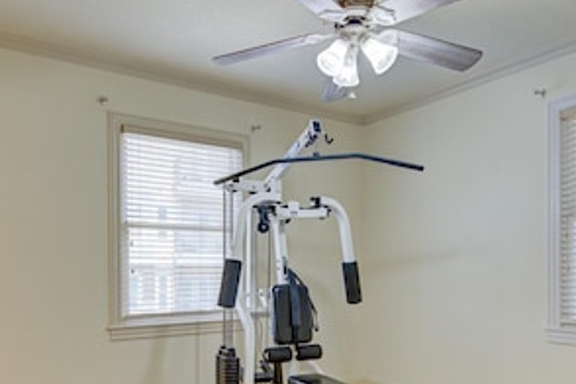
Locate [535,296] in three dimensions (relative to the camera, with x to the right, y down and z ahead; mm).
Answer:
(1658, 719, 3483)

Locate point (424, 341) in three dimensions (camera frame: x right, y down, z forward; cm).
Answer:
(111, 124, 416)

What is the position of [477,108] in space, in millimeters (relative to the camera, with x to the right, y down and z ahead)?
(1396, -588, 4041)

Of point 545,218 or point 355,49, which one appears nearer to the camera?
point 355,49

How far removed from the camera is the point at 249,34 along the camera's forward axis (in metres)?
3.29

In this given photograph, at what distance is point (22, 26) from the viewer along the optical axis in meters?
3.16

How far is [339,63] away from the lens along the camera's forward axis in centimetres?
232

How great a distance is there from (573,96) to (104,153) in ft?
10.1

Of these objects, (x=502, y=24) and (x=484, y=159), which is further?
(x=484, y=159)

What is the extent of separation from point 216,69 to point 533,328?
2.83 m

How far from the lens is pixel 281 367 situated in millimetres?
3021

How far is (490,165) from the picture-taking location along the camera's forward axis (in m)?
3.88

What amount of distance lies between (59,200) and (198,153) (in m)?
1.11

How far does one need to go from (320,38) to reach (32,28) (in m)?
1.87

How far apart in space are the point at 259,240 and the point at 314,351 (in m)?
1.29

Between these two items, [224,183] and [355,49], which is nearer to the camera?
[355,49]

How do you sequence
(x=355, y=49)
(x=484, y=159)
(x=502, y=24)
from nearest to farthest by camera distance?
(x=355, y=49) → (x=502, y=24) → (x=484, y=159)

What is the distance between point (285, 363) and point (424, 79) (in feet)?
7.64

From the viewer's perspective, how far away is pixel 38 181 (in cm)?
328

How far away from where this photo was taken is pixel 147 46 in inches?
135

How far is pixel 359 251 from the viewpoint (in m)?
4.87

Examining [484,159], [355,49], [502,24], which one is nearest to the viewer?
[355,49]

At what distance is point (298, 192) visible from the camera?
4510 millimetres
